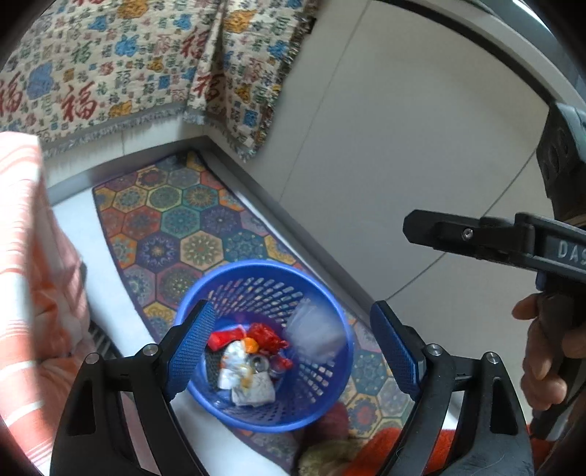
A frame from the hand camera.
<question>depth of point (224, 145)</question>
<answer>approx. 73.4 cm</answer>
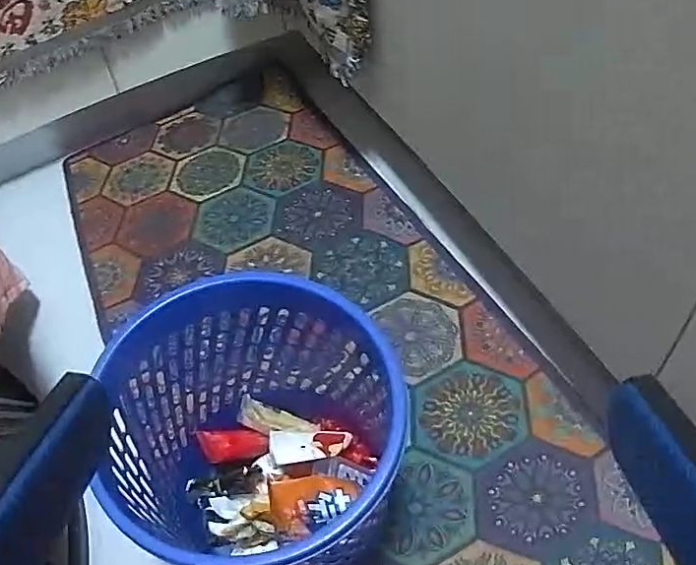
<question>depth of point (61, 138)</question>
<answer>approx. 103.1 cm</answer>
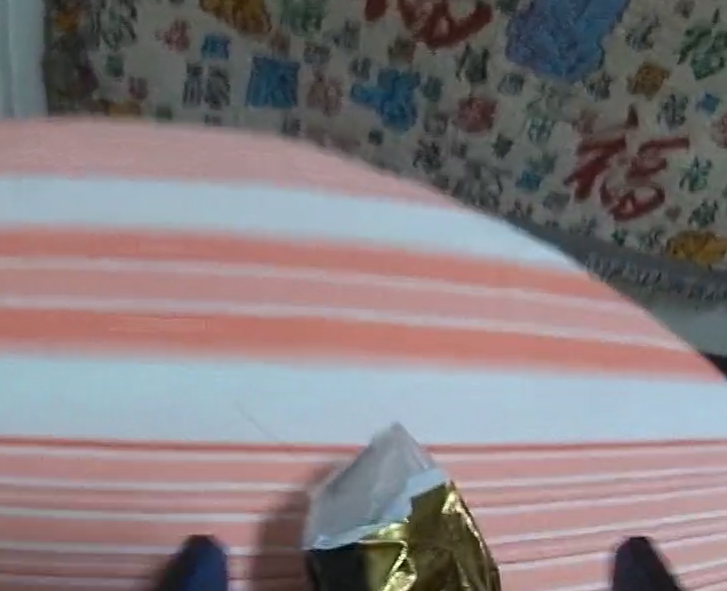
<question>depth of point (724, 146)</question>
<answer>approx. 53.2 cm</answer>
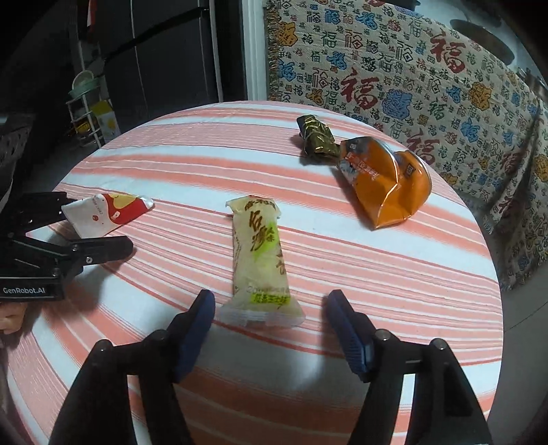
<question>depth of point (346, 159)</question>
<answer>approx. 18.4 cm</answer>
